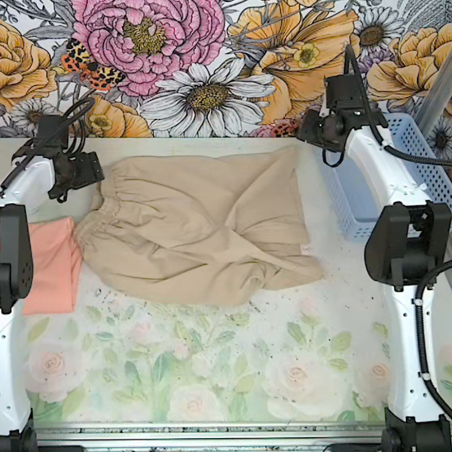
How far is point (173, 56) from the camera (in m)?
1.08
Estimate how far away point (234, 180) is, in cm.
112.1
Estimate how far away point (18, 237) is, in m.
0.60
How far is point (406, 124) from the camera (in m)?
1.20
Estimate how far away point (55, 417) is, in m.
0.81
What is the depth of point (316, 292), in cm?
98.0
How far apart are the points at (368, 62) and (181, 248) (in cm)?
62.5
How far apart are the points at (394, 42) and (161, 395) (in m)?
0.90
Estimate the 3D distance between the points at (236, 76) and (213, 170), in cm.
23.4
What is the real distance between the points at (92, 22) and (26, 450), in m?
0.81
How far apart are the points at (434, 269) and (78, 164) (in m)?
0.67
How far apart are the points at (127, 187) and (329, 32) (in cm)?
57.5
